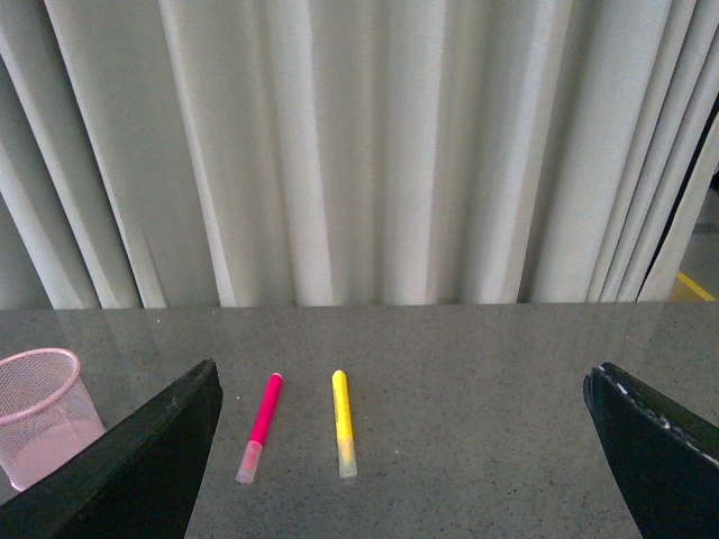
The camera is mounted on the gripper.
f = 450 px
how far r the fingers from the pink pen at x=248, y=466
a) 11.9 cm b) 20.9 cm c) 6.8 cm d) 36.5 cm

d

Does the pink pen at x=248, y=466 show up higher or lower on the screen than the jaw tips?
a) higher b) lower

b

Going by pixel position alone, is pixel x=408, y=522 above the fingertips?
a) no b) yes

a

